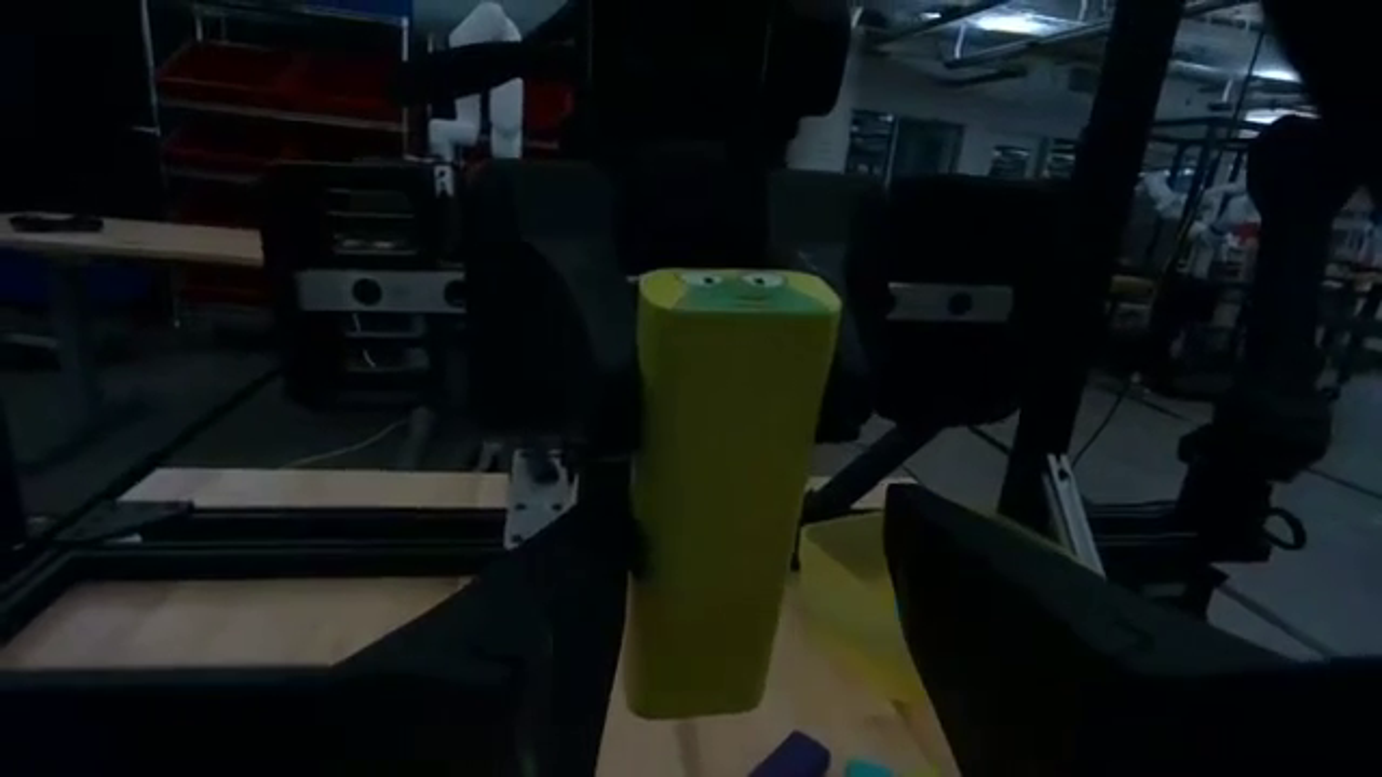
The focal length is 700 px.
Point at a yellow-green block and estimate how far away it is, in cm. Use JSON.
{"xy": [737, 324], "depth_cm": 8.9}
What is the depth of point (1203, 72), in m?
4.31
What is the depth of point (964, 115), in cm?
457.0
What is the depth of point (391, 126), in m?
3.33
